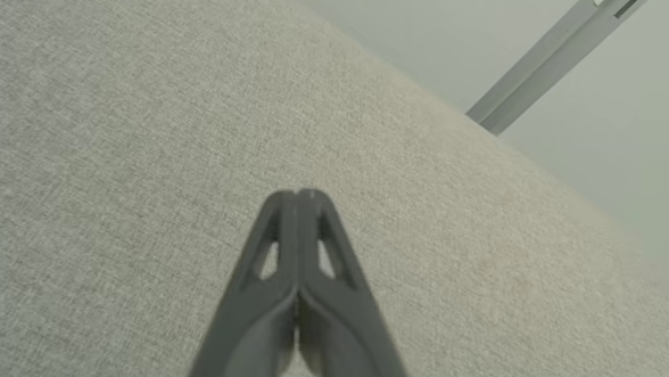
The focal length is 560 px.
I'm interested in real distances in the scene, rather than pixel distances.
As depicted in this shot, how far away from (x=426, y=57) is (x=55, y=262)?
71.5 cm

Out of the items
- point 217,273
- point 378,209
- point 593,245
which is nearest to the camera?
point 217,273

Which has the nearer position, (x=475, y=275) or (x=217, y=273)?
(x=217, y=273)

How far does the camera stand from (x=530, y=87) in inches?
32.85

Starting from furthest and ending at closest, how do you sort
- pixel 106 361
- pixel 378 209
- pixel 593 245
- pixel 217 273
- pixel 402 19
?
1. pixel 402 19
2. pixel 593 245
3. pixel 378 209
4. pixel 217 273
5. pixel 106 361

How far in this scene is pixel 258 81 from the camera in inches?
11.40

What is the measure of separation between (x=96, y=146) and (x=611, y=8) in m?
0.74

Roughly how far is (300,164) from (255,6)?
0.14m

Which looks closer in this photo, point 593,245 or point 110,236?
point 110,236

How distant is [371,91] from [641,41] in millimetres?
580

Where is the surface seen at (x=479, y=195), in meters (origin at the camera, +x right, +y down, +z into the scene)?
(0.090, 0.004, 0.356)

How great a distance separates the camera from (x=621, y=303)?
14.77 inches

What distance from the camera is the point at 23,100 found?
191 mm

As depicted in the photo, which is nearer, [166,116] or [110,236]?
[110,236]

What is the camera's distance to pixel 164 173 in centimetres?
20.9

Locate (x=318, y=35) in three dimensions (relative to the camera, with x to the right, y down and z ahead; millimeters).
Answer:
(-11, -104, 380)

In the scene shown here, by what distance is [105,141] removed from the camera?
0.662 feet

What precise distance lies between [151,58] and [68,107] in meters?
0.06

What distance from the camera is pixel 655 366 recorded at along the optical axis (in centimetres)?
34.5

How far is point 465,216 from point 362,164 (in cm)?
7.3

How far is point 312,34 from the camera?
0.38m

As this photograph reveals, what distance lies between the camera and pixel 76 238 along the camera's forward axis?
171 mm

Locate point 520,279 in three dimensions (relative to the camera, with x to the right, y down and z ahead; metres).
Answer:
(0.101, 0.050, 0.314)
